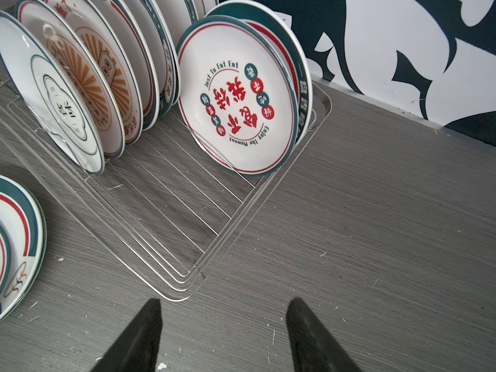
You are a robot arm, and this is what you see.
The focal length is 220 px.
- Suppose a robot drags the small plate located at (50, 95) a little to the right. Relative to the image, is that away from the centre or toward the centre?
= toward the centre
- Suppose two grippers wait at opposite side edges of the image. Which one, left or right, has the shorter reach to the small plate located at (50, 95)?
= left
